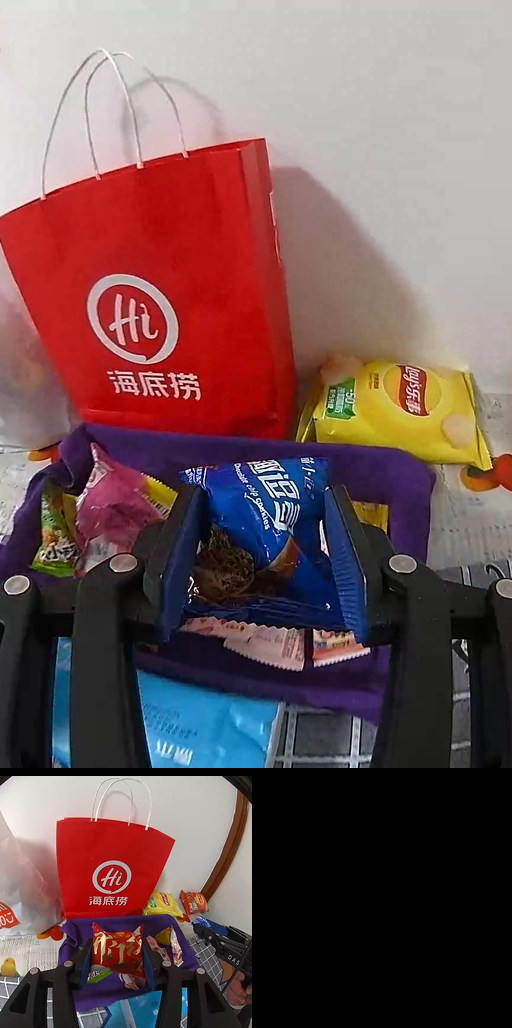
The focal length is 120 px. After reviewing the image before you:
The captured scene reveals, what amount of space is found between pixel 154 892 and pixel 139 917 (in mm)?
148

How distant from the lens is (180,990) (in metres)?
0.047

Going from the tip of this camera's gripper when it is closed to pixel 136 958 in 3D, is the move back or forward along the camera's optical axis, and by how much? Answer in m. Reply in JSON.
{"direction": "back", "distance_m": 0.033}

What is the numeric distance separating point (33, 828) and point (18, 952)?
0.319 m

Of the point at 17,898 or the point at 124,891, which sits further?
the point at 124,891

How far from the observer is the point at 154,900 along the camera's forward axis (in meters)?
0.410

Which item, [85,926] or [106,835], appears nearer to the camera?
[106,835]

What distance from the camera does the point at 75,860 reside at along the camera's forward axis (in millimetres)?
198

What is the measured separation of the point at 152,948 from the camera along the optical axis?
0.917ft

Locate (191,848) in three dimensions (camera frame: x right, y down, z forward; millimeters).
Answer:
(258, -211, 386)

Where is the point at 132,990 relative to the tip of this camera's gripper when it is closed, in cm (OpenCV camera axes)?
(2.6, 13.4, 6.7)

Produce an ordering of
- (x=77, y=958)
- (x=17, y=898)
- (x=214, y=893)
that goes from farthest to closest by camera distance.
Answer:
1. (x=214, y=893)
2. (x=17, y=898)
3. (x=77, y=958)

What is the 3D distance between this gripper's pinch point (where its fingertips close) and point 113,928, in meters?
0.204

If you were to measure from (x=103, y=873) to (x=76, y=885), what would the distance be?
6.2 centimetres

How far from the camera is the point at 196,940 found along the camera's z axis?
369 millimetres

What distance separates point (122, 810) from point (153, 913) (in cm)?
32.5

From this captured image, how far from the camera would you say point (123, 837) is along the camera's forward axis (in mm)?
194

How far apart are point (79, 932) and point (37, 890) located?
15.4 centimetres

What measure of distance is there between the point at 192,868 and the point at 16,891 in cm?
59.9

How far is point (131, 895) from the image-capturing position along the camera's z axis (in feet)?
0.979

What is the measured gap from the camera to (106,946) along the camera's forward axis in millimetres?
92

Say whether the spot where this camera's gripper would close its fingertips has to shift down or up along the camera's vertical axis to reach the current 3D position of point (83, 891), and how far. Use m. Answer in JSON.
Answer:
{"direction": "up", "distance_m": 0.068}

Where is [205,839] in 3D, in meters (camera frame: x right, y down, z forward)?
(0.339, -0.266, 0.367)

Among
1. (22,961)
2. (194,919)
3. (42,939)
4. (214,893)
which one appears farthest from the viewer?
(214,893)

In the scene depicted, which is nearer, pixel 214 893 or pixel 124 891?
pixel 124 891

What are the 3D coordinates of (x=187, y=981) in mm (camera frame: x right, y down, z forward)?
(43, 52, 60)

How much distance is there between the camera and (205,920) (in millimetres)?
184
